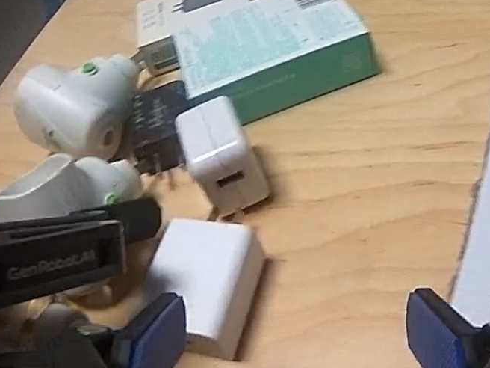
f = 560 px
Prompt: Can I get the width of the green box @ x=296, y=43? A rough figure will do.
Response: 10 cm.

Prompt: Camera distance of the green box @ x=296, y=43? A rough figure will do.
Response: 29 cm.

